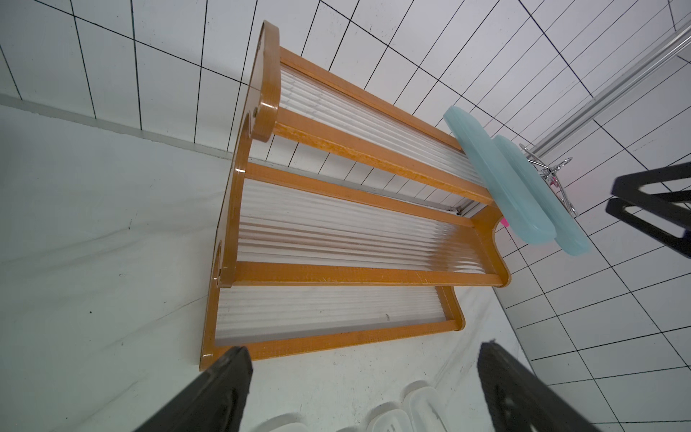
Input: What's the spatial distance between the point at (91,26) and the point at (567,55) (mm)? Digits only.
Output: 814
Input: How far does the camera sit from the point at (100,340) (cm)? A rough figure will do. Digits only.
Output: 26
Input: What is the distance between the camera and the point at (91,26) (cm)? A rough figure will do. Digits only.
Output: 32
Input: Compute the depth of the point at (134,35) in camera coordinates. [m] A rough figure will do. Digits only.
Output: 0.33
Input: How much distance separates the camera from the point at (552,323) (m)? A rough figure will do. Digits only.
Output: 0.65
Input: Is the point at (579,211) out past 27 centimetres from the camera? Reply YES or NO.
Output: YES.
